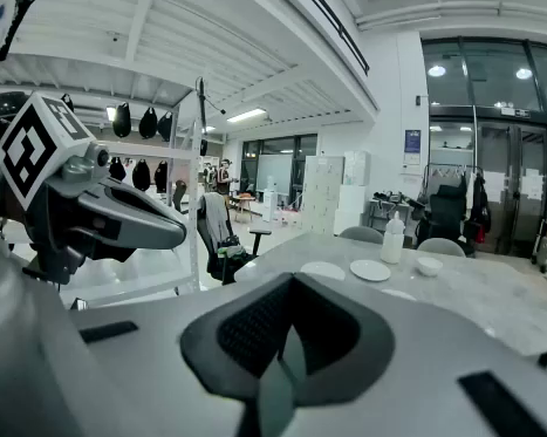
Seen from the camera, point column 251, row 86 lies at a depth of 2501 millimeters.
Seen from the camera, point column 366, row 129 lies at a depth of 2991 millimeters.
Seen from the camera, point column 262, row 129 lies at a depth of 4731 millimeters.
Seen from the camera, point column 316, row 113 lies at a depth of 3483 millimeters.
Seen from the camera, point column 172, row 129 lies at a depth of 1275 millimeters.
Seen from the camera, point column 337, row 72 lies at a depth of 1597 millimeters.
